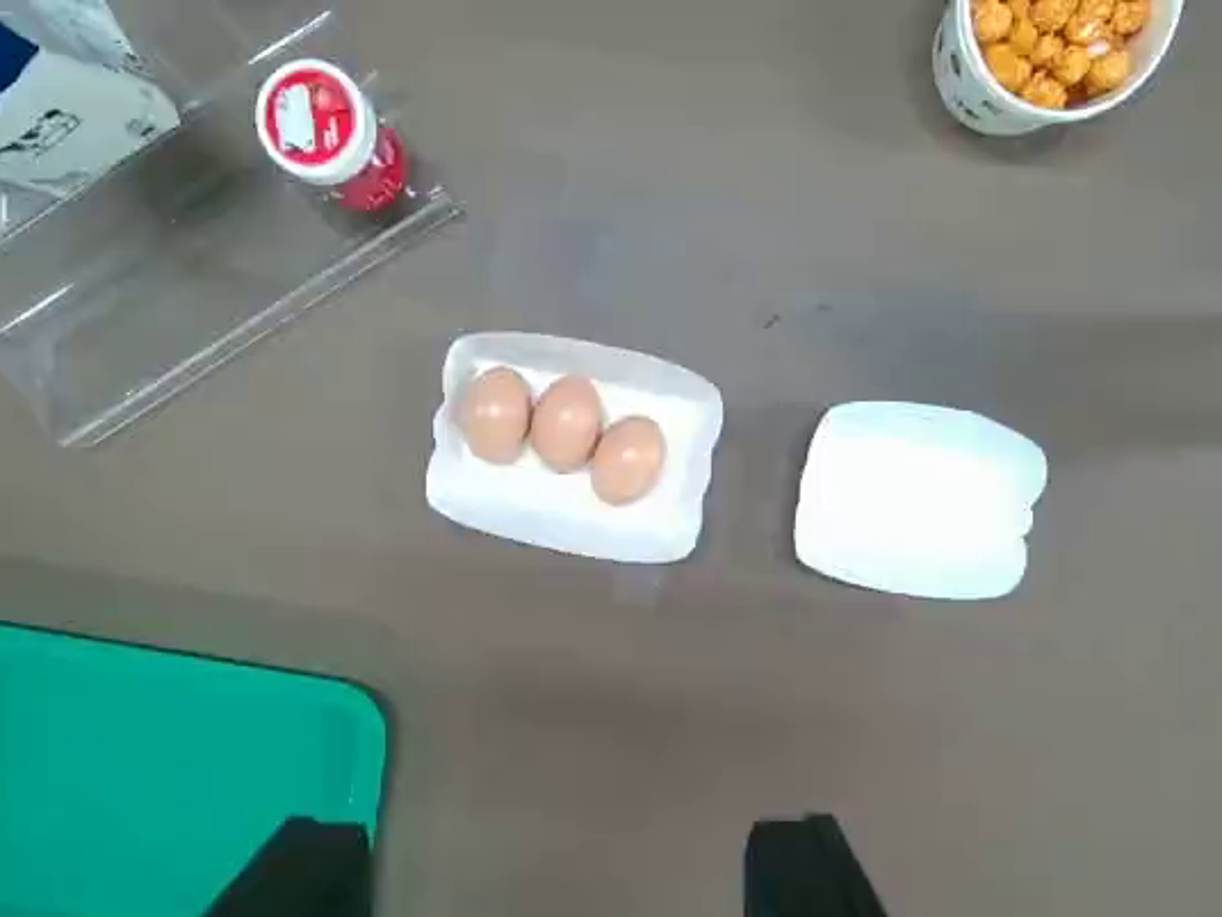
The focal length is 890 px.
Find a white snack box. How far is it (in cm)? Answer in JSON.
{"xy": [919, 502], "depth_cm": 54.8}
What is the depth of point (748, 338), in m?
0.557
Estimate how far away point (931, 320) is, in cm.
55.4
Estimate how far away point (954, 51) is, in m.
0.483
